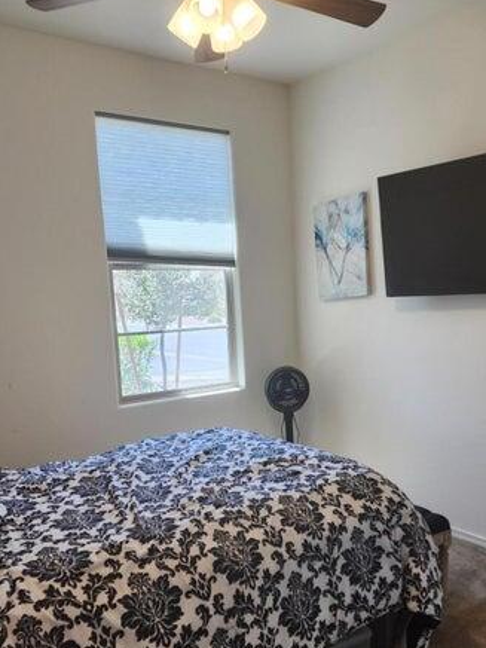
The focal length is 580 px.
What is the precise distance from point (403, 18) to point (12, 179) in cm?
216

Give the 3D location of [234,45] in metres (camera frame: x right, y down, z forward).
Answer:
(-0.03, -0.99, 2.19)

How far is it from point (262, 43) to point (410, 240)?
53.9 inches

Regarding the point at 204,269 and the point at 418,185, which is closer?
the point at 418,185

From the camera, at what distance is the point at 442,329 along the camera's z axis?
3.15m

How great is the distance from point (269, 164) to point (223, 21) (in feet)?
6.32

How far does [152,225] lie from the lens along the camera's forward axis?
3.55 m

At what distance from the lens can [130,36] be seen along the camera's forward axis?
3228mm

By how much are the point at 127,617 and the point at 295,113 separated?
135 inches

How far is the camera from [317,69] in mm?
3777

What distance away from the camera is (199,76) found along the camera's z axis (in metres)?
3.69

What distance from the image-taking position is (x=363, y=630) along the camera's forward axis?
2.03 metres

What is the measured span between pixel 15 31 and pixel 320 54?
64.3 inches

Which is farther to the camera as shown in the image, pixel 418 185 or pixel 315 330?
pixel 315 330

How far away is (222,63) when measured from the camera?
3.67m

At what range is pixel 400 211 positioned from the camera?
317 centimetres

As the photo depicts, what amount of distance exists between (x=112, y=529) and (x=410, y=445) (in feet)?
6.88

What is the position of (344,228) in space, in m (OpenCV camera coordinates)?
(0.64, -0.60, 3.70)

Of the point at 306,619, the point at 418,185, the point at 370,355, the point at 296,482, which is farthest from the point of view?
the point at 370,355

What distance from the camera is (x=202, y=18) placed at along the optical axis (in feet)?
6.77

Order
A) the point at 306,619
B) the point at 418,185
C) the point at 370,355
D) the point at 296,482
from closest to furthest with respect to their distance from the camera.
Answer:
the point at 306,619 → the point at 296,482 → the point at 418,185 → the point at 370,355

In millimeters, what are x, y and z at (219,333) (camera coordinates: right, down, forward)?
(-152, 70, 3843)
